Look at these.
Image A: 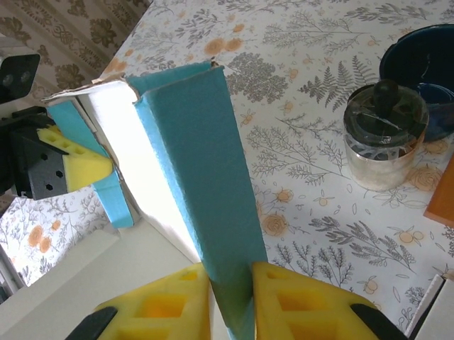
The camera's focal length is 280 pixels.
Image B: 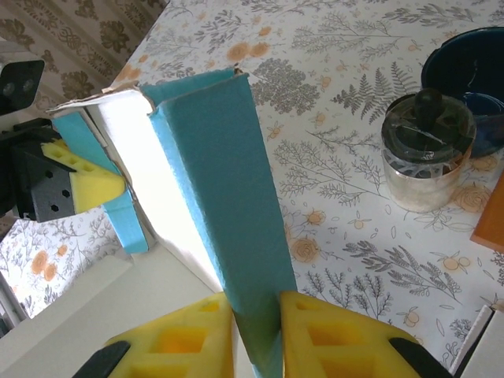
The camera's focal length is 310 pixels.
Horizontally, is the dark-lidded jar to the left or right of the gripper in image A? right
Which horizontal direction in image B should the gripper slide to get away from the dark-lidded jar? left
